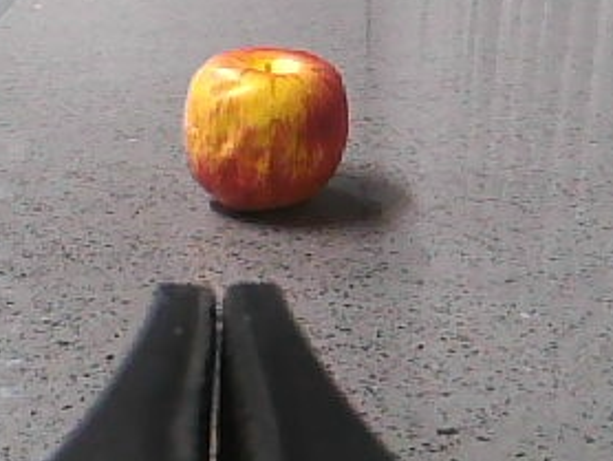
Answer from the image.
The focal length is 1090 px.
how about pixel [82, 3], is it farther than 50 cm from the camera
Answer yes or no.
yes
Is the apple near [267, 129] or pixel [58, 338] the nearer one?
pixel [58, 338]
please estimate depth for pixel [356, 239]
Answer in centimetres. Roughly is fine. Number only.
45
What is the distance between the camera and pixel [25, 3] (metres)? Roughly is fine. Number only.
0.81
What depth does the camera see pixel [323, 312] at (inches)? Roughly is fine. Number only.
16
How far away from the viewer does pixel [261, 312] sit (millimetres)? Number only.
115
